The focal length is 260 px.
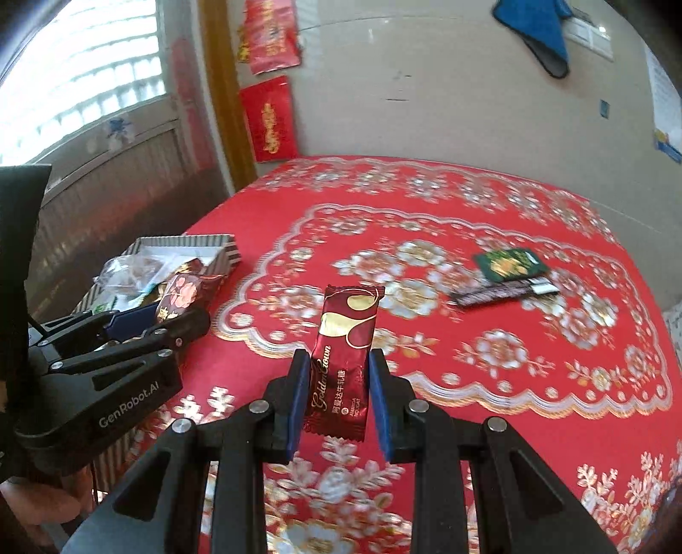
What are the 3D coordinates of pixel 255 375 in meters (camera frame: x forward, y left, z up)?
(0.203, 0.069, -0.073)

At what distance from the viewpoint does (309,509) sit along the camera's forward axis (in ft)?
0.403

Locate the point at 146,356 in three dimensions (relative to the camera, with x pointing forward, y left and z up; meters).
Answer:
(0.086, 0.081, -0.029)

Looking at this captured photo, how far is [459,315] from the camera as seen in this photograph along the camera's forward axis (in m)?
0.227

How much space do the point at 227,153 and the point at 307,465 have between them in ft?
2.599

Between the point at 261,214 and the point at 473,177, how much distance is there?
448 millimetres

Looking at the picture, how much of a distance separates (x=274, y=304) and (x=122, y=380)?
0.196m

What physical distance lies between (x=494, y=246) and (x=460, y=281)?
98 mm

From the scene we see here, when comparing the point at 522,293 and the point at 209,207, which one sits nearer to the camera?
the point at 522,293

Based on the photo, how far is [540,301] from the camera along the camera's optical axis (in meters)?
0.223

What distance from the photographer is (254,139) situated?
2.289 feet

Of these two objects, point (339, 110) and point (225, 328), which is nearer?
point (225, 328)

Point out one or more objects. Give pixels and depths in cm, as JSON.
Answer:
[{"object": "dark long bar", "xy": [503, 293], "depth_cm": 22.7}, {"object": "green packet", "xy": [509, 264], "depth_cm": 25.6}]

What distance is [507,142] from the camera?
46.2 cm

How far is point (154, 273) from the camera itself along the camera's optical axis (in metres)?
0.297

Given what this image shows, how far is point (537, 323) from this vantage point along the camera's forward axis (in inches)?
8.06

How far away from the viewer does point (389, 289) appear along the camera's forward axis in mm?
261

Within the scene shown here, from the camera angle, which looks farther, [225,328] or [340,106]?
[340,106]
